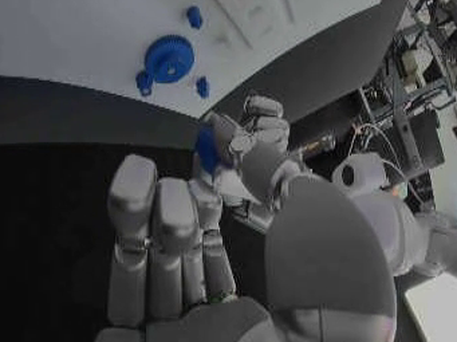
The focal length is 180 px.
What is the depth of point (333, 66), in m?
0.354
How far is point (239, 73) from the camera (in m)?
0.279
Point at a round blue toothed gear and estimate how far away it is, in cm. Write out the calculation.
Location: (168, 61)
Edge pixels: (169, 35), (169, 82)
Apparent size = 82 - 35 = 47 px
Actual size: about 4.7 cm
Depth = focal length * actual size / apparent size = 180 * 4.7 / 47 = 18.0 cm
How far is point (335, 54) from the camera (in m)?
0.307
